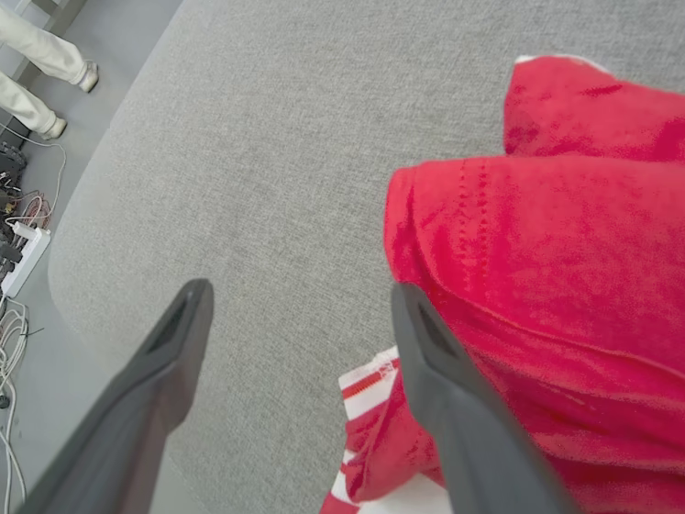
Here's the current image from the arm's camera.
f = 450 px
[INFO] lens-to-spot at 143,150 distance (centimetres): 38.5
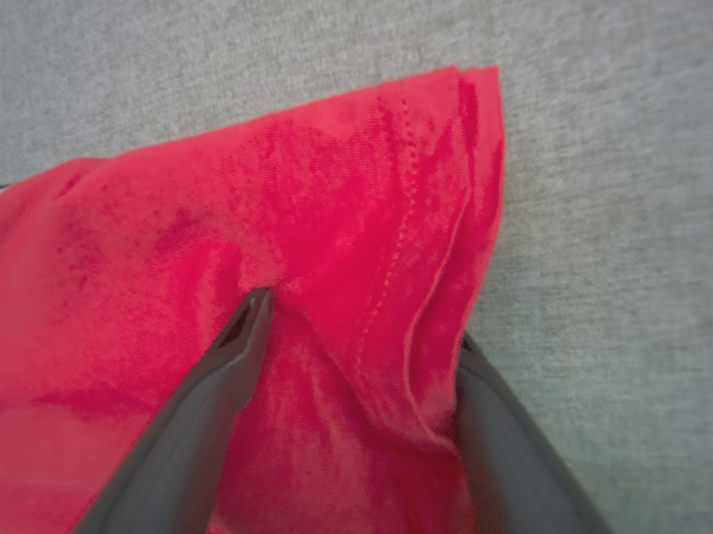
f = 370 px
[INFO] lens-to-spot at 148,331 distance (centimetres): 10.6
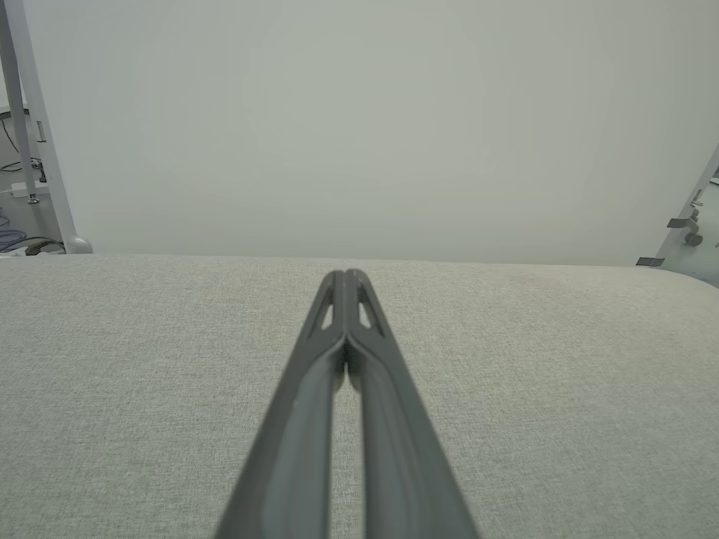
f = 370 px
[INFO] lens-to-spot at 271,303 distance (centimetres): 36.5
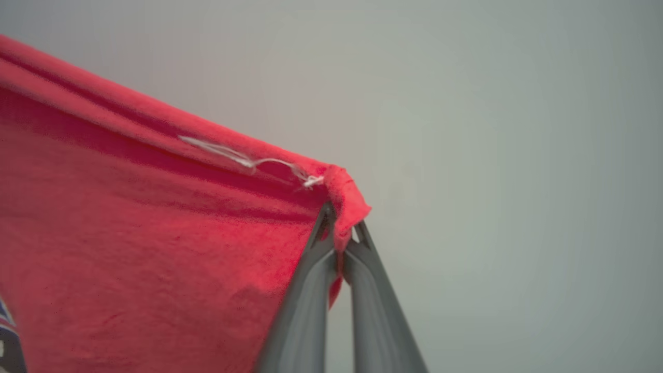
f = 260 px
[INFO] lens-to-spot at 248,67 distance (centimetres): 18.0
